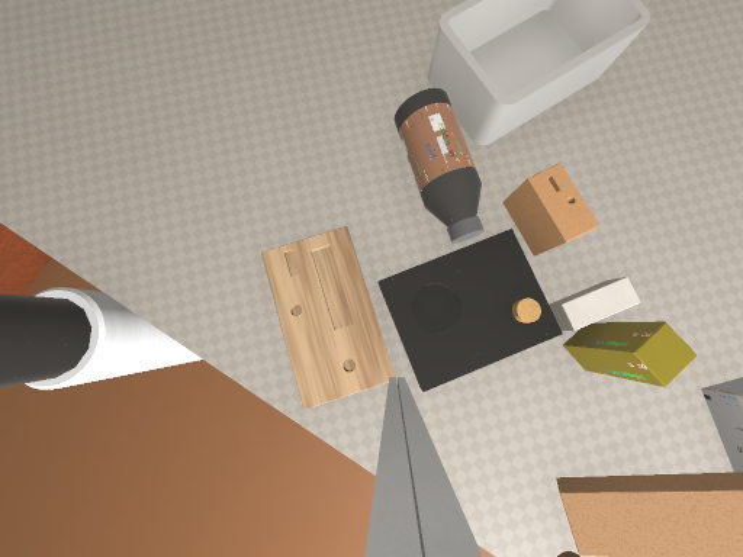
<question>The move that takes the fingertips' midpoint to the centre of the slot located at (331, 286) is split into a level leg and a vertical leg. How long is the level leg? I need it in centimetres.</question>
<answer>8</answer>
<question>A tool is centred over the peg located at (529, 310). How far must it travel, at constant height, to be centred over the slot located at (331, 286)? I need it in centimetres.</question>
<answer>17</answer>
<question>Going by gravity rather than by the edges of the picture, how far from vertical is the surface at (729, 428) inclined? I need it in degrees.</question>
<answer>0</answer>
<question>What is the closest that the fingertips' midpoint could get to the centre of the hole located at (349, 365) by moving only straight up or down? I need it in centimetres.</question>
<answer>3</answer>
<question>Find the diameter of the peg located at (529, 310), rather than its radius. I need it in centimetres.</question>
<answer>2</answer>
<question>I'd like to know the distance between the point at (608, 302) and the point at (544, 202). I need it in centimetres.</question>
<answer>11</answer>
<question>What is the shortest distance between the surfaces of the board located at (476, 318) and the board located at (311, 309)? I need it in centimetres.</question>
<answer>1</answer>
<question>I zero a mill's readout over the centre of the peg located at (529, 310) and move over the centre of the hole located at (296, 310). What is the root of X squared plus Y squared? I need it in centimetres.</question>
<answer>21</answer>
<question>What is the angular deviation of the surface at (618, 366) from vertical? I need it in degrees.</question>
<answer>0</answer>
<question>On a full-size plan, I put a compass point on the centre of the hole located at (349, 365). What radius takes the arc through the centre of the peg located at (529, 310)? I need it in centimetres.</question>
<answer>16</answer>
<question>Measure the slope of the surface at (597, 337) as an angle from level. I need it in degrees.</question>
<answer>90</answer>
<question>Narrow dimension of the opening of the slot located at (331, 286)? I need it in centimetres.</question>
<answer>2</answer>
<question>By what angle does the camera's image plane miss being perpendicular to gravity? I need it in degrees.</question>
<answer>9</answer>
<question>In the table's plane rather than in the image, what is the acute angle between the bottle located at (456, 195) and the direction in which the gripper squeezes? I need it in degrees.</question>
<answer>72</answer>
